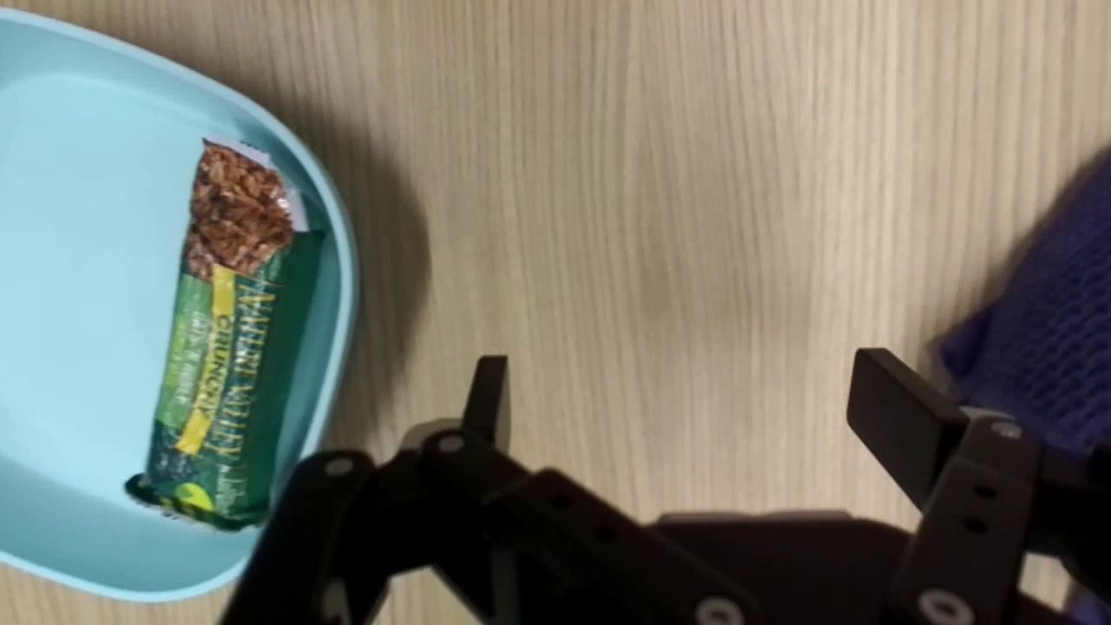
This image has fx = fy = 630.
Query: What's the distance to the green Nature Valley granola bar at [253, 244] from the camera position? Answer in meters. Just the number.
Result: 0.200
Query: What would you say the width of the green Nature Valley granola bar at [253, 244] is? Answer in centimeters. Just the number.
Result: 4.0
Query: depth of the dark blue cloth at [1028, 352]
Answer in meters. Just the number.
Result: 0.181
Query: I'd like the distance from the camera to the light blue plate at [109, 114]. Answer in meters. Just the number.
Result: 0.226
